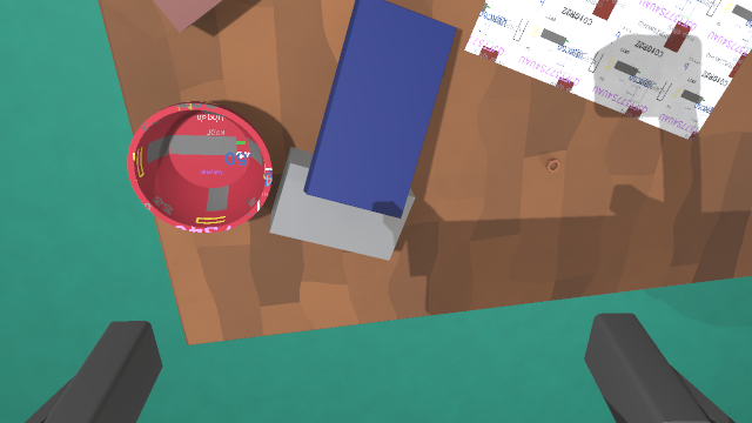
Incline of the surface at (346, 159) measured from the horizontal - 17°
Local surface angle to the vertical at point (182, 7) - 90°
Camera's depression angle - 63°
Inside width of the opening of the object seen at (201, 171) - 79 mm
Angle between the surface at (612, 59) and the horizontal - 0°
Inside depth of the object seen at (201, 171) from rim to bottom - 37 mm
